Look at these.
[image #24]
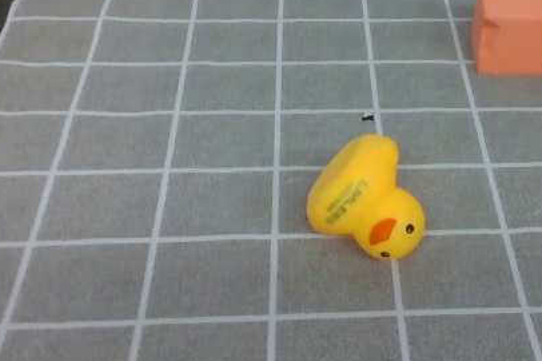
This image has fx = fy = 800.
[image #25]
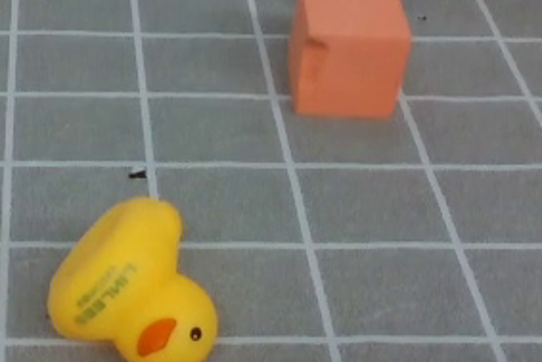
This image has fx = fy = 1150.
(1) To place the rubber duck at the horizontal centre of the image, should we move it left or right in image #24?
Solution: left
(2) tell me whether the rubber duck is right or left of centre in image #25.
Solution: left
